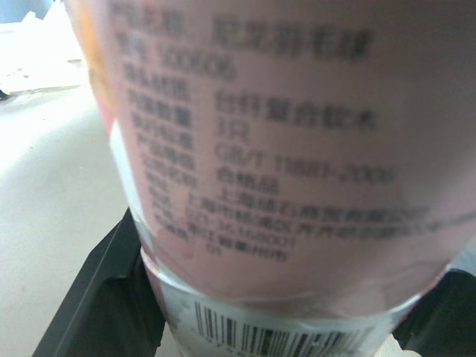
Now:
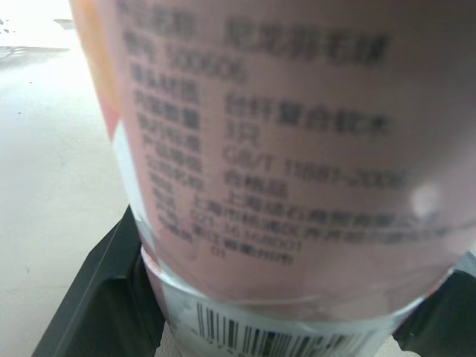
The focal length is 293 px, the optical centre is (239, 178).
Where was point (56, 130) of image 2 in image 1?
[62, 160]
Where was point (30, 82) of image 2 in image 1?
[44, 119]
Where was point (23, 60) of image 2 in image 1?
[39, 100]
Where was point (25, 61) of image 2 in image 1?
[41, 100]
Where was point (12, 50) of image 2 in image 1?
[31, 92]
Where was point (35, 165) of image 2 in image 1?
[40, 194]
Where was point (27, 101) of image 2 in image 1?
[39, 136]
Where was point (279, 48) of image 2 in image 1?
moved
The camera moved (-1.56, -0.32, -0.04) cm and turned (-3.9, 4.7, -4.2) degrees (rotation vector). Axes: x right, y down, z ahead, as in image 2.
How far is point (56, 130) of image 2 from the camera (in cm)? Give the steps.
Same point in image 1: (62, 160)
Lens distortion: small
Corrected for the turn = (62, 160) rotated by (3.9, -4.7, 4.2) degrees = (28, 124)
Parallax in x = 28 - 56 = -28 px
Pixels from centre = 28 - 239 = -211 px
Depth = (focal length × move right - pixels from centre × move ahead) / parallax = (293 × (-1.56) - (-211) × (-0.04)) / (-28) = (-457.08 - 8.44) / (-28) = -465.52 / (-28) = 16.6 cm
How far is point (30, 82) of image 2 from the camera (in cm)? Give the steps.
Same point in image 1: (44, 119)
Lens distortion: small
Corrected for the turn = (44, 119) rotated by (3.9, -4.7, 4.2) degrees = (9, 77)
Parallax in x = 9 - 30 = -21 px
Pixels from centre = 9 - 239 = -230 px
Depth = (focal length × move right - pixels from centre × move ahead) / parallax = (293 × (-1.56) - (-230) × (-0.04)) / (-21) = (-457.08 - 9.2) / (-21) = -466.28 / (-21) = 22.2 cm
